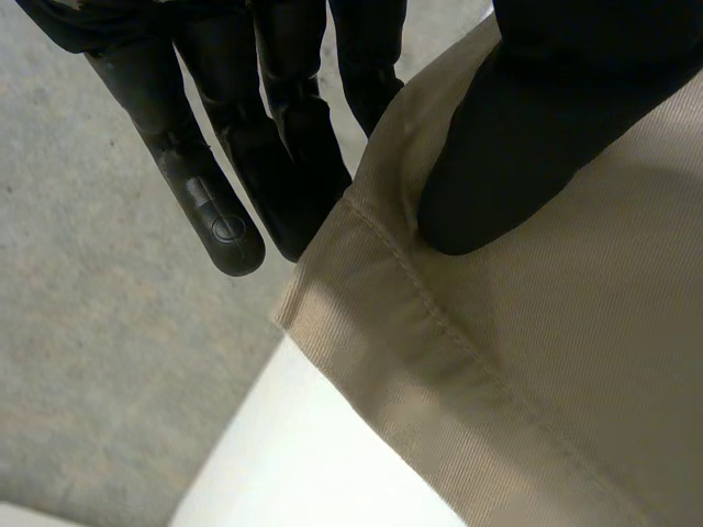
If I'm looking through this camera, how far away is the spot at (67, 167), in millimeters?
510 millimeters
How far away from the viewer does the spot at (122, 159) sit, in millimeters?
529 millimeters
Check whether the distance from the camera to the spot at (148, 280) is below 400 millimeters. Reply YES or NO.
NO
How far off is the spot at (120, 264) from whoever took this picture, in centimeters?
54.0 centimeters
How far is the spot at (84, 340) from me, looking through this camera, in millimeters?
535 millimeters
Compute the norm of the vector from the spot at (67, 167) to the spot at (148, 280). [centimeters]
16.3 centimeters
